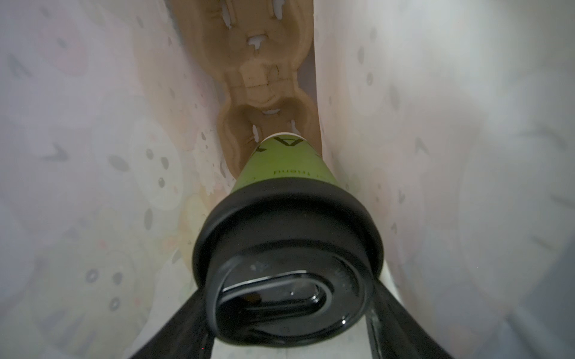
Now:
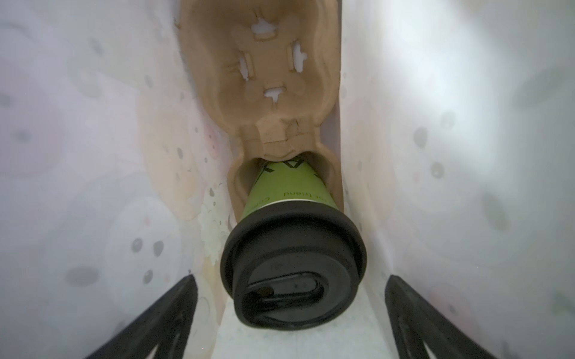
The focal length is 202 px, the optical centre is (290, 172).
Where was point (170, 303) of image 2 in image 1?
moved
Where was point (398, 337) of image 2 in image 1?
on the gripper
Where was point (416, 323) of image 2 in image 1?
on the gripper
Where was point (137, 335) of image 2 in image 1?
on the gripper
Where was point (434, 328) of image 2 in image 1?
on the gripper
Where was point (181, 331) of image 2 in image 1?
moved
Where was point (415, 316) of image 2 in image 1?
on the gripper
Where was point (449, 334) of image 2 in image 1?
on the gripper
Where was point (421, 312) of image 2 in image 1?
on the gripper
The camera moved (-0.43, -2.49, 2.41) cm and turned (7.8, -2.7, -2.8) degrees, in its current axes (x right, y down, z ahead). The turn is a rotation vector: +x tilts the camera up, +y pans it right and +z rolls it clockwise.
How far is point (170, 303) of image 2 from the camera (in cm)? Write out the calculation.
Match in image 1: it moved, so can't triangulate
Depth ≈ 8.3 cm
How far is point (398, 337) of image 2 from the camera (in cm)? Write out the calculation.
Match in image 1: it moves with the camera, so can't triangulate
Depth ≈ 8.2 cm
